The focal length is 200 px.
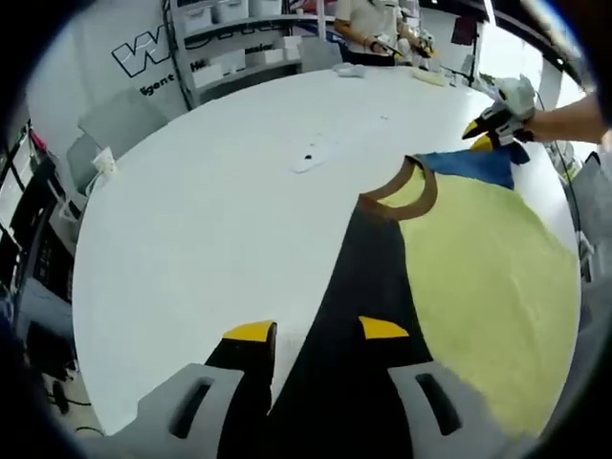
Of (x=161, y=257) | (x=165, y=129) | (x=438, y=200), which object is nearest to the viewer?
(x=161, y=257)

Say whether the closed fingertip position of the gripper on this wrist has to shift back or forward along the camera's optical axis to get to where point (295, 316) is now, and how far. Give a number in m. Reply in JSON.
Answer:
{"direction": "forward", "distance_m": 0.029}

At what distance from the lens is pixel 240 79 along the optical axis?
1700 mm

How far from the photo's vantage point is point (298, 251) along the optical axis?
0.190m

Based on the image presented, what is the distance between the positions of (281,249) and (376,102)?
469 mm

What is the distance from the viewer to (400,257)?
0.174m

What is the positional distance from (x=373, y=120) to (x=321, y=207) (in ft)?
0.872

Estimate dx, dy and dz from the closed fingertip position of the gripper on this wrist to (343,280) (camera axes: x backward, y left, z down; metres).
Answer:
(-0.042, -0.031, -0.007)

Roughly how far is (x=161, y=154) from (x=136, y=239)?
26.6 centimetres

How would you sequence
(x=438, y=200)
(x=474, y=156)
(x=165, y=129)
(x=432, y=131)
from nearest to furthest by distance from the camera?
(x=438, y=200)
(x=474, y=156)
(x=432, y=131)
(x=165, y=129)

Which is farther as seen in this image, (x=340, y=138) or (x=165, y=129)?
(x=165, y=129)

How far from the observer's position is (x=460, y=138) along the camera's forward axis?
33.0cm

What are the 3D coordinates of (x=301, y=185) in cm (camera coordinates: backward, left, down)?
(-24.5, 1.0, -5.3)

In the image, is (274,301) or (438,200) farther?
(438,200)

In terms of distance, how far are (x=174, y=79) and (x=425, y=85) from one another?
223.1cm

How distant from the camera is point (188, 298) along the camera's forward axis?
163mm

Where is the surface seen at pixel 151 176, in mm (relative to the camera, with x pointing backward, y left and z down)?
(-307, 319, -107)

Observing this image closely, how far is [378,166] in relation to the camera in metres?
0.260

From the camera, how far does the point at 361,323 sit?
0.094 m

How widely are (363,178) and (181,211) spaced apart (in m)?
0.246

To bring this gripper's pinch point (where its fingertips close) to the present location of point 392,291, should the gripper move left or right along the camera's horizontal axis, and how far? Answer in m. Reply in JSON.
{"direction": "right", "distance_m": 0.071}

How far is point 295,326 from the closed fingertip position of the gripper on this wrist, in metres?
0.037

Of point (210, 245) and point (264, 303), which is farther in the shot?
point (210, 245)

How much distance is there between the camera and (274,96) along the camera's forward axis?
0.506 m

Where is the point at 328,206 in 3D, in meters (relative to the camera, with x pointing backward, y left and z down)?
(-0.222, -0.020, -0.026)

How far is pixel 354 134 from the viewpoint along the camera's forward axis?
12.63 inches

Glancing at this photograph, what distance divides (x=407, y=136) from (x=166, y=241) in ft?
1.378
